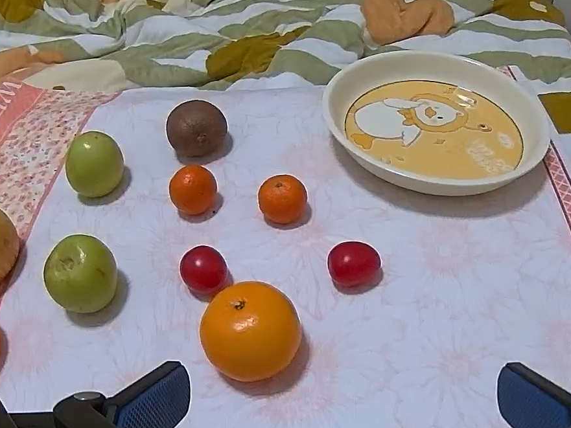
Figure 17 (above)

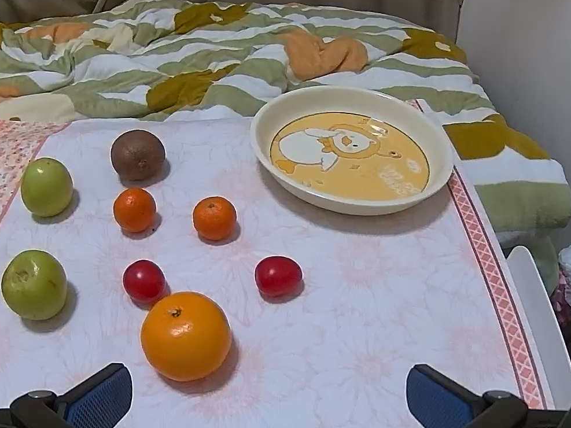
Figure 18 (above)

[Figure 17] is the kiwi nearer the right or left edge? Left.
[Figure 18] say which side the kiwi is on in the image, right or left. Left.
